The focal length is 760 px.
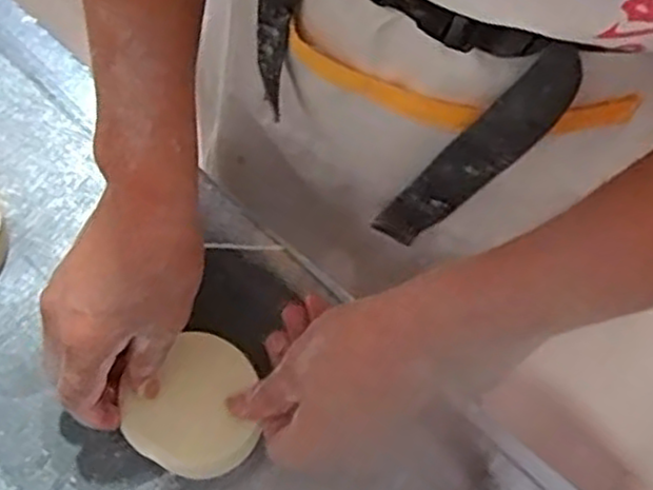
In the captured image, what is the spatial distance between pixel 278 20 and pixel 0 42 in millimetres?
272

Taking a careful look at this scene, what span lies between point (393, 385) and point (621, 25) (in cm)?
19.1

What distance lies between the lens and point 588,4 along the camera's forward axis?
33.3cm

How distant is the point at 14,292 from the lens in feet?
1.66

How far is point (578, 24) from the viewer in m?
0.34

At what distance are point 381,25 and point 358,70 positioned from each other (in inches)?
1.51

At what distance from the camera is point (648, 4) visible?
332 millimetres

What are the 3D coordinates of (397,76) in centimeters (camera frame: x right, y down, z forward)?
(3.6, -9.1, 42.5)

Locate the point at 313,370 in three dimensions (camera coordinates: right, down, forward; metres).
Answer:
(-0.008, 0.066, 0.407)

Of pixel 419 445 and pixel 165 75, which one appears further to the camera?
pixel 419 445

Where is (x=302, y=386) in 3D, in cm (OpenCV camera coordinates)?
(-1.4, 7.7, 41.7)

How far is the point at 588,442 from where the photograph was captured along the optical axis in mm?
1411

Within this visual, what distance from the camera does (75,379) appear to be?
403 mm

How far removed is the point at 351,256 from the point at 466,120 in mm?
355

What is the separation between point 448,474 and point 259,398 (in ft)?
0.45

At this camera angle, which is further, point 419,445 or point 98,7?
point 419,445

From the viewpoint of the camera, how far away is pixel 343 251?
775 mm

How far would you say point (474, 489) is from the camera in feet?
1.66

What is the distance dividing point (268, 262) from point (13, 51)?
0.27 meters

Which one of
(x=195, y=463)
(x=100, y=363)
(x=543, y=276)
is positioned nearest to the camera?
(x=543, y=276)

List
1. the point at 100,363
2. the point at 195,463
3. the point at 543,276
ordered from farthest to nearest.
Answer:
the point at 195,463, the point at 100,363, the point at 543,276

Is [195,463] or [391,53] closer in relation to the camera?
[391,53]

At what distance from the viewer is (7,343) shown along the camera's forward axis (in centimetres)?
49.4
